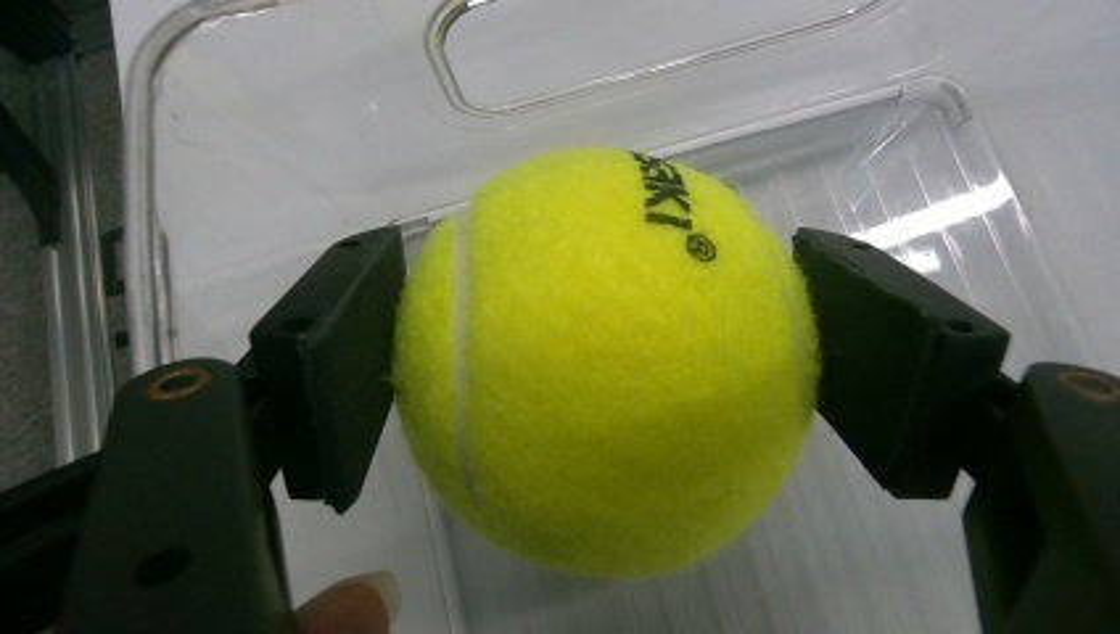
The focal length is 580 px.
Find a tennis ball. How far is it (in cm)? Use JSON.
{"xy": [603, 376], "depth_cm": 7.5}
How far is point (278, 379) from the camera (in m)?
0.075
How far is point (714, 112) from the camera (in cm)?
14.0
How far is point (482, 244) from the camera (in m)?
0.085
